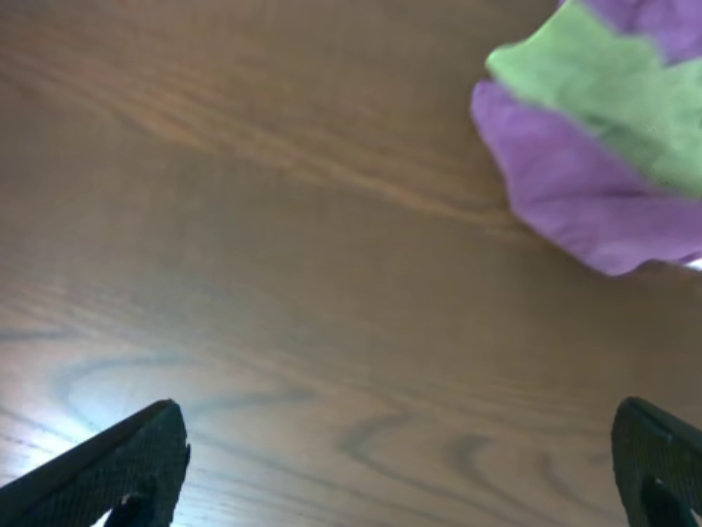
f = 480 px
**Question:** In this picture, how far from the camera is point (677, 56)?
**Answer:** 16.7 in

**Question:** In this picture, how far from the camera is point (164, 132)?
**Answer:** 17.2 in

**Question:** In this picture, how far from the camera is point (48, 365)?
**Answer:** 15.8 in

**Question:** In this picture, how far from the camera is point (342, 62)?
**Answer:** 18.1 in

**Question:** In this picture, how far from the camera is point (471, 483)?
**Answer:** 15.8 in

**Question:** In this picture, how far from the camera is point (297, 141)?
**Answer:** 17.5 in

